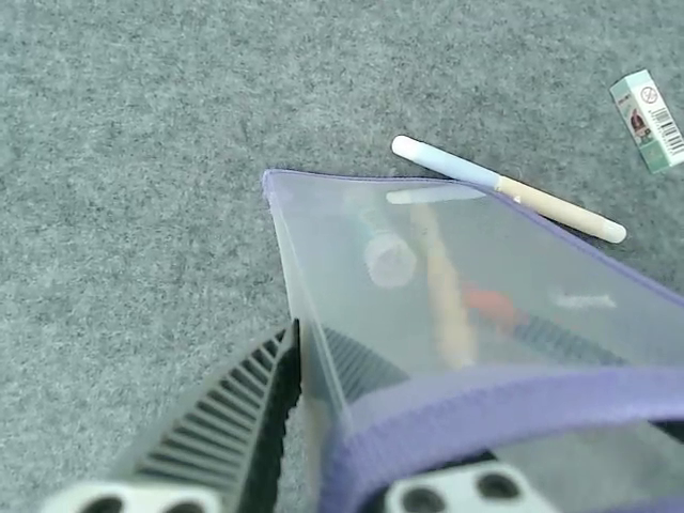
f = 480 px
Say whether the spot at pixel x=112, y=278 is located less than 40cm from the camera that shot this.

yes

what depth is the eraser seen at x=646, y=104 at
(in centimeters) Use a full sentence.

From the viewpoint of this photo, the eraser seen at x=646, y=104 is 28.3cm away.

How far off is the loose pen seen at x=503, y=187 from whoever took this picture, in centimeters? Use a full sentence.

Relative to the camera, the loose pen seen at x=503, y=187 sits at a depth of 27.2cm.

what is distance of the spot at pixel x=525, y=130 to the camera
(in centimeters) Use a full sentence.

In this image, the depth of the spot at pixel x=525, y=130 is roughly 28.8cm.

camera distance: the spot at pixel x=77, y=428 less than the spot at pixel x=528, y=92?

yes

distance camera the spot at pixel x=130, y=152
(in centimeters) Use a full sentence.

The distance from the camera to the spot at pixel x=130, y=152 is 26.6cm.

please estimate depth for the spot at pixel x=491, y=35
(in centimeters) Use a full sentence.

The range from the camera to the spot at pixel x=491, y=35 is 29.6cm.

Distance of the spot at pixel x=655, y=183 from the lens, in centimeters? Use a full sentence.

The distance between the lens and the spot at pixel x=655, y=183 is 29.0cm.

